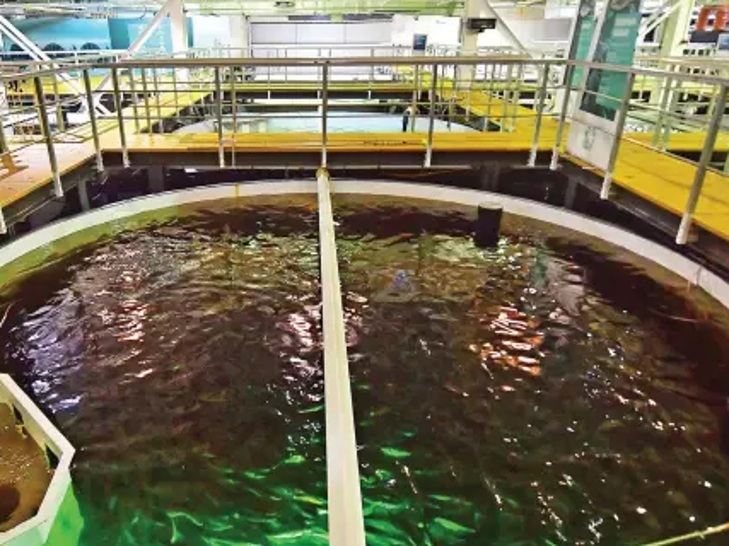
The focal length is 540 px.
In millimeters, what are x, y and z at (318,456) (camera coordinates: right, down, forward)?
(-172, 679, 1974)

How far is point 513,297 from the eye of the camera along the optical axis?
3076 millimetres

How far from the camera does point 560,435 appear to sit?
81.1 inches

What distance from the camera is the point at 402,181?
15.7ft

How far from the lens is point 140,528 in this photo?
1.69 metres

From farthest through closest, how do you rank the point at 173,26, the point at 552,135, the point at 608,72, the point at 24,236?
the point at 173,26 → the point at 552,135 → the point at 608,72 → the point at 24,236

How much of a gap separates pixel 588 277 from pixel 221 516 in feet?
8.42

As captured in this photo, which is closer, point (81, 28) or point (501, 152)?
point (501, 152)

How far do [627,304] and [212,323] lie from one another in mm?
2259

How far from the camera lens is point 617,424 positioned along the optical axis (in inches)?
83.4

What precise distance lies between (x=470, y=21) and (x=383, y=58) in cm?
427

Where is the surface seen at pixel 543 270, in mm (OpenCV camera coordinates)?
(1135, -16, 3437)

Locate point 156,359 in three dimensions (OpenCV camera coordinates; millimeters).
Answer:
(-971, 402, 2464)

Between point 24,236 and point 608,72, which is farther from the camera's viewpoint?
point 608,72

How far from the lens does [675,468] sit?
1.92m

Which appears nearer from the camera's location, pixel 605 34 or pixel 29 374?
pixel 29 374

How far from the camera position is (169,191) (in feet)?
14.6

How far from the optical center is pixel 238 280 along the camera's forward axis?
3.21 metres

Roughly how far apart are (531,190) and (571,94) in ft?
3.95

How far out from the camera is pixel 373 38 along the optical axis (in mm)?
11716

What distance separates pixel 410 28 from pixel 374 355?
30.8 ft

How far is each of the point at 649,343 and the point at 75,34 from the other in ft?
58.5

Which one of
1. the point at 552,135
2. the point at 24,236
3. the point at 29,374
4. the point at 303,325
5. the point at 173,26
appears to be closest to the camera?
the point at 29,374
